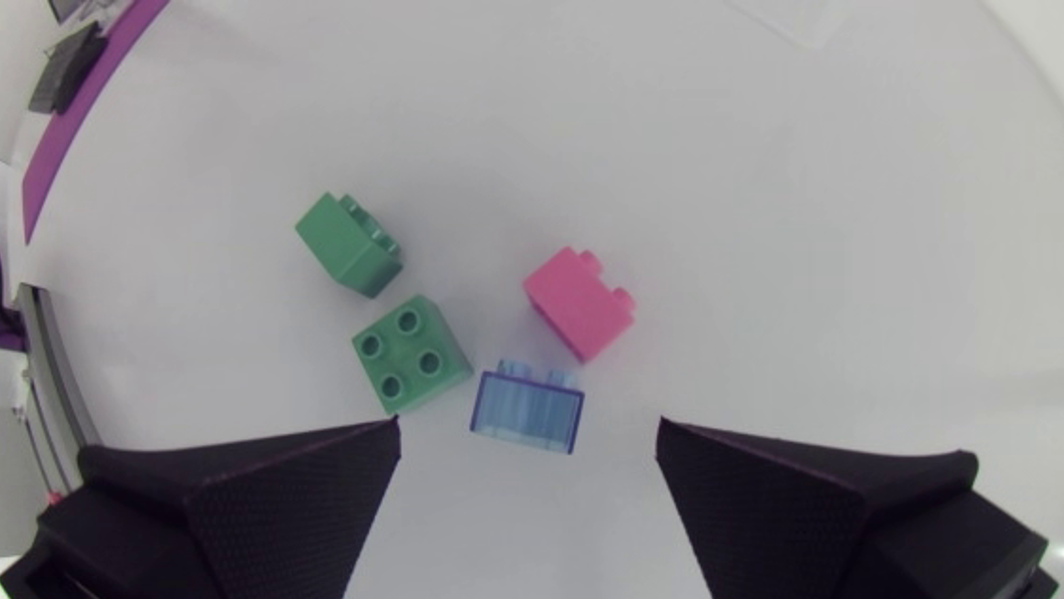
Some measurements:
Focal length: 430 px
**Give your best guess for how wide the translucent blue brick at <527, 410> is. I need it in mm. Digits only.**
19

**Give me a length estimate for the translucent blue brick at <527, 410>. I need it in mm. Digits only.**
31

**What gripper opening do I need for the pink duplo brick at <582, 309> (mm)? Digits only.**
20

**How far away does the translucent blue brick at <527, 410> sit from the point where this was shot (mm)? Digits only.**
125

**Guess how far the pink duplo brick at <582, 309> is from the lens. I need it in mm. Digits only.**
129

